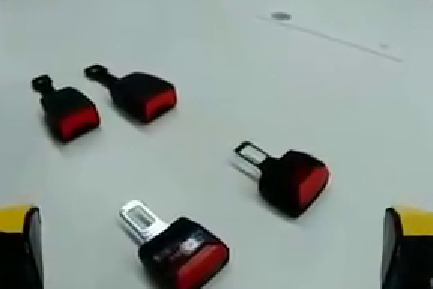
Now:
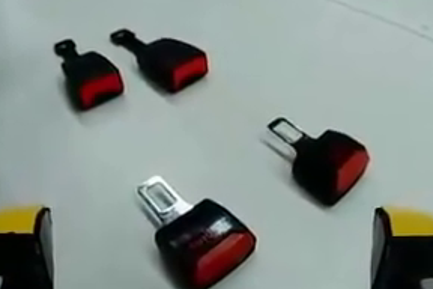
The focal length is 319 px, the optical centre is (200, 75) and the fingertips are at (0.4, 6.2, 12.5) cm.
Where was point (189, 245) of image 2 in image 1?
[170, 258]
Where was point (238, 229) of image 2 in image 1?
[212, 241]
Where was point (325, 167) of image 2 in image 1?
[289, 184]
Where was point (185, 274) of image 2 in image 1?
[167, 285]
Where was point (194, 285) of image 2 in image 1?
out of view
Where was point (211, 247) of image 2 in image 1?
[189, 258]
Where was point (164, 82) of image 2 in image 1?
[137, 113]
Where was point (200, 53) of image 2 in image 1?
[169, 86]
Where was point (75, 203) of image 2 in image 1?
[62, 227]
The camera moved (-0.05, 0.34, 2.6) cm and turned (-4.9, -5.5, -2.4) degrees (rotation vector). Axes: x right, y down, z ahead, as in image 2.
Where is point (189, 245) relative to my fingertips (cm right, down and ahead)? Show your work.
In image 1: (170, 258)
Lens distortion: too large to triangulate
Estimated depth ≈ 16.7 cm
Right of the camera ≈ -0.6 cm
Down from the camera ≈ 9.9 cm
From the fingertips = (right, down, depth) - fingertips = (-0.6, 9.9, 16.7) - (0.4, 6.2, 12.5) = (-1.0, 3.7, 4.2) cm
Between the fingers? no
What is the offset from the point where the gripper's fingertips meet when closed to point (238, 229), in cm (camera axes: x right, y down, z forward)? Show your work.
In image 1: (212, 241)
Lens distortion: too large to triangulate
Estimated depth ≈ 17.6 cm
Right of the camera ≈ 2.3 cm
Down from the camera ≈ 9.3 cm
From the fingertips = (right, down, depth) - fingertips = (2.3, 9.3, 17.6) - (0.4, 6.2, 12.5) = (1.9, 3.1, 5.1) cm
Between the fingers? no
